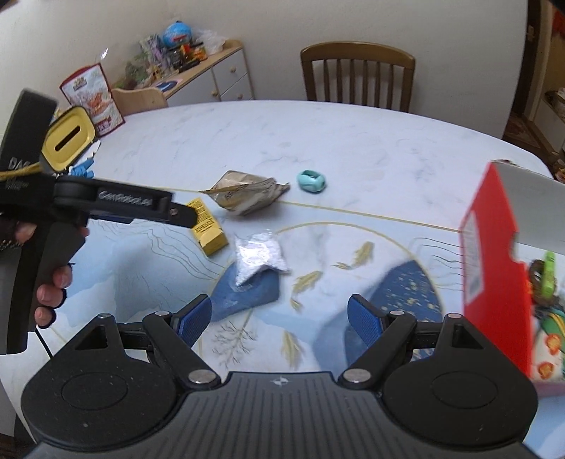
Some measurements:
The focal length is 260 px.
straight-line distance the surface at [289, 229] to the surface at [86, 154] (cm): 66
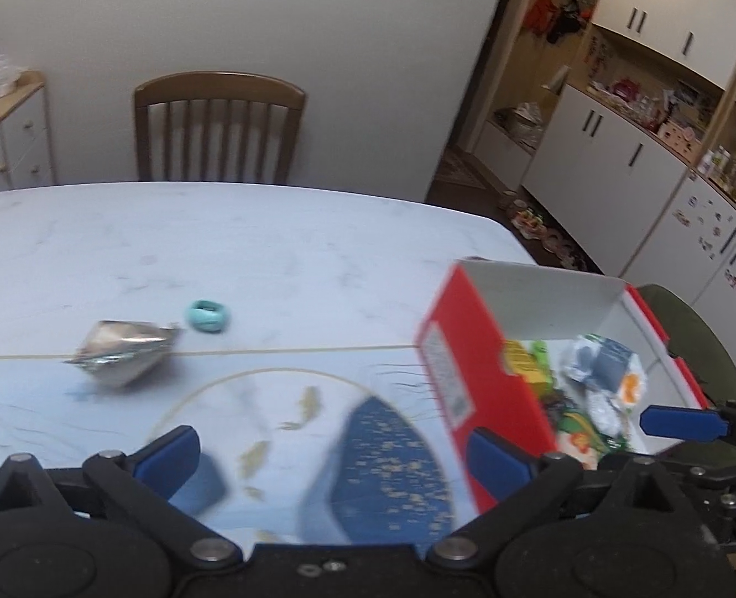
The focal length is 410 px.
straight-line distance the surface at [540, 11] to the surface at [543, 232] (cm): 169
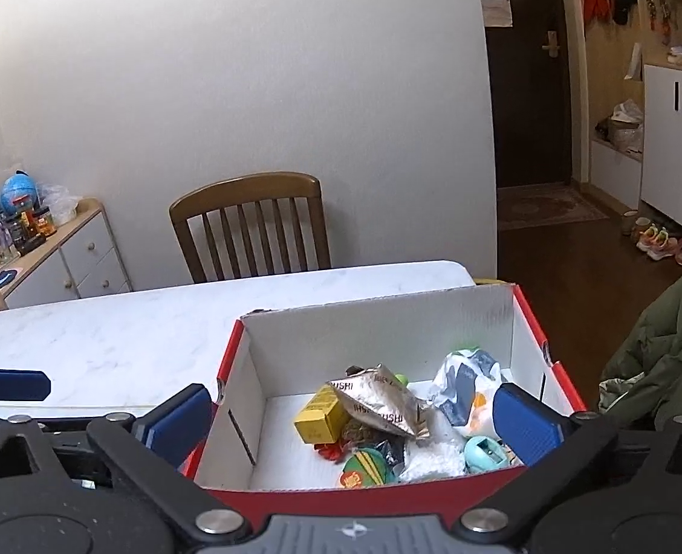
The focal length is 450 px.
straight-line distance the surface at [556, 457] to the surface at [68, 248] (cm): 137
